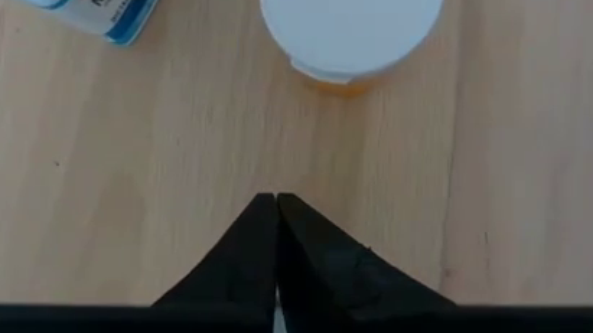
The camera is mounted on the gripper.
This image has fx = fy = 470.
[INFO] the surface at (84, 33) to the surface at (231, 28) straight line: 64mm
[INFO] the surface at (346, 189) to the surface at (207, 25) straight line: 85mm
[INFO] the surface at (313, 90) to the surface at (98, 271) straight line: 115mm
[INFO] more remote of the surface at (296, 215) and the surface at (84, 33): the surface at (84, 33)
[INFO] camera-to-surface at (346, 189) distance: 180mm
